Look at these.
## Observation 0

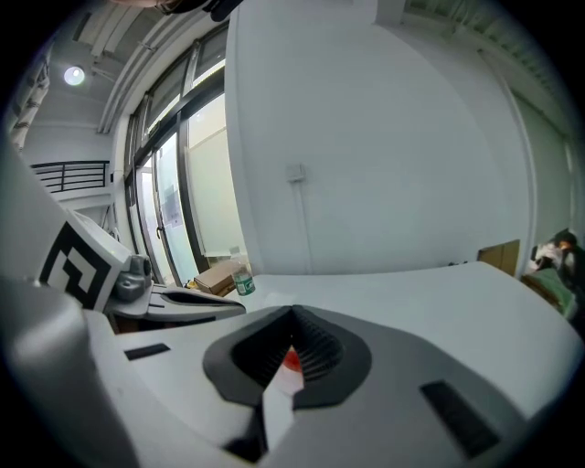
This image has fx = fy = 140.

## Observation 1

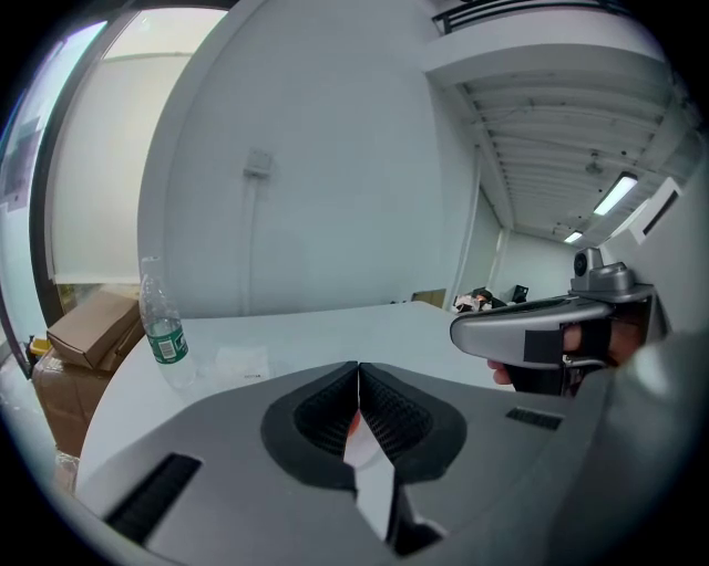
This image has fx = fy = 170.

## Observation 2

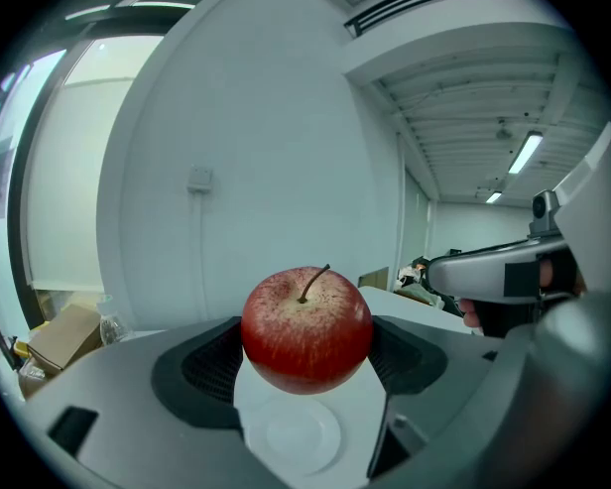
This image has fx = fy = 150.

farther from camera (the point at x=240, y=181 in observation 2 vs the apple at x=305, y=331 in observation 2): The point at x=240, y=181 in observation 2.
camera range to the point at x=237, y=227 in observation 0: 114.4 cm.
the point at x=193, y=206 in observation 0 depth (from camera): 126.5 cm.
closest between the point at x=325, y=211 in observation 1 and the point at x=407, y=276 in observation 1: The point at x=325, y=211 in observation 1.
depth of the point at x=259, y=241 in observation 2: 60.4 cm.
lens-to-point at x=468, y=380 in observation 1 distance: 34.0 cm.
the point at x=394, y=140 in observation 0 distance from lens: 47.6 cm.
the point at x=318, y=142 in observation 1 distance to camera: 51.3 cm.
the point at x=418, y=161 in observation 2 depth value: 199.3 cm.
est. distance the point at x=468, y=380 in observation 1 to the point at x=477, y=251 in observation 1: 291.0 cm.
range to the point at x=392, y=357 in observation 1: 41.6 cm.
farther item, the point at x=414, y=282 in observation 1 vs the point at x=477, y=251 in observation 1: The point at x=477, y=251 in observation 1.
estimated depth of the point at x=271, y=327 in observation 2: 5.6 cm.
